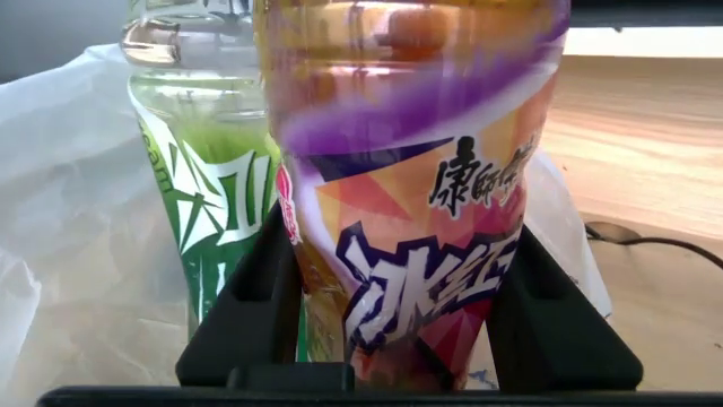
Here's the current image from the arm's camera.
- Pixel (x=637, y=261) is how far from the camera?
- Approx. 322 mm
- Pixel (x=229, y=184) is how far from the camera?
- Approx. 127 mm
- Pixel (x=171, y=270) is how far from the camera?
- Approx. 256 mm
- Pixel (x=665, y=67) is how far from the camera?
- Approx. 334 mm
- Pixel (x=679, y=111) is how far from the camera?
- Approx. 342 mm
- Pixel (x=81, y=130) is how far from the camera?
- Approx. 186 mm
